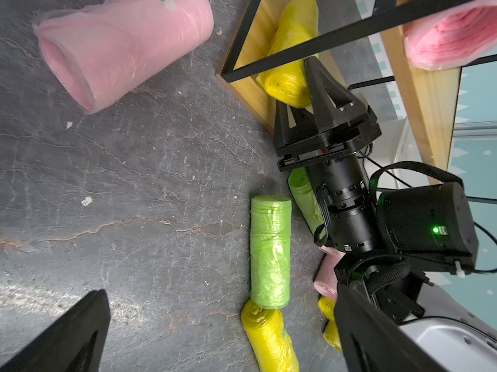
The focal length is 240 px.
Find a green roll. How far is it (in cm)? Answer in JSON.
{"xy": [271, 209], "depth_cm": 29.9}
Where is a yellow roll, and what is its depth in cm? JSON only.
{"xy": [264, 323], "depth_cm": 30.1}
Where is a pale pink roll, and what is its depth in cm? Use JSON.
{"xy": [326, 277], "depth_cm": 44.0}
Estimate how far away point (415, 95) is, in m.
0.191
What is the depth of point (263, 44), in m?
0.315
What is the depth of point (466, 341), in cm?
22.2
